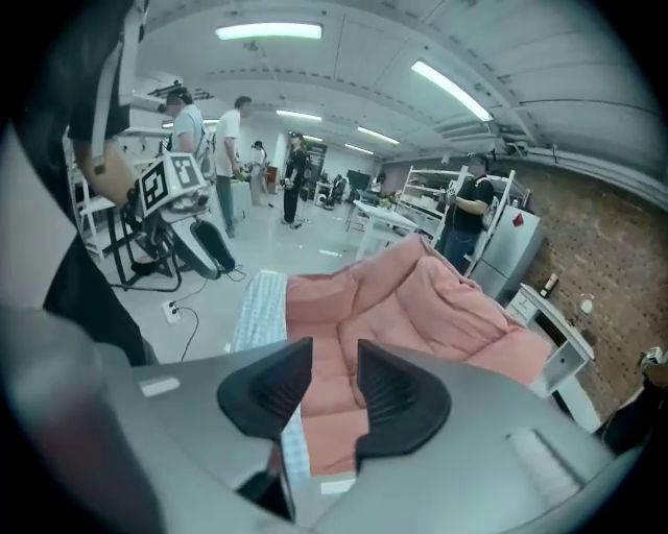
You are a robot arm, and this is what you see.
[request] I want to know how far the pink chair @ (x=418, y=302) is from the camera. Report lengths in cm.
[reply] about 47.9 cm
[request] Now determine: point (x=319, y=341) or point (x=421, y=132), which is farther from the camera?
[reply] point (x=421, y=132)
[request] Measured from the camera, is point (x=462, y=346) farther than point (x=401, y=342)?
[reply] no
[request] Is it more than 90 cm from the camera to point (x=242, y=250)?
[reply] yes
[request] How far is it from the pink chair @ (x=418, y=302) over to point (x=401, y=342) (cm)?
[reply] about 14.3 cm
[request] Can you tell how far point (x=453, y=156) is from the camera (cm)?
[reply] about 282.0 cm
